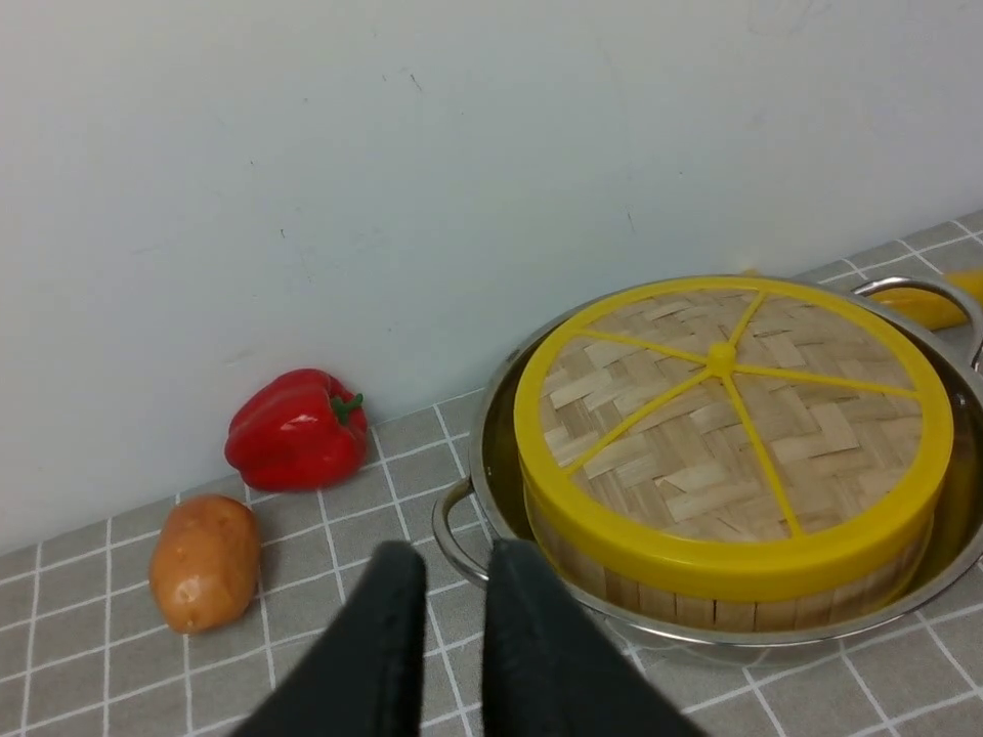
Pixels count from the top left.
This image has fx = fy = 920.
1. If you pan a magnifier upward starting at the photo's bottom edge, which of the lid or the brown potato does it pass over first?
The brown potato
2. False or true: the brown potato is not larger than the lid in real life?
True
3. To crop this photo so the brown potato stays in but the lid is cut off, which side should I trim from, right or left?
Right
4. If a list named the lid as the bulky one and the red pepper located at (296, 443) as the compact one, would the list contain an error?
No
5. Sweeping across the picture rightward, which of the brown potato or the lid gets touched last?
The lid
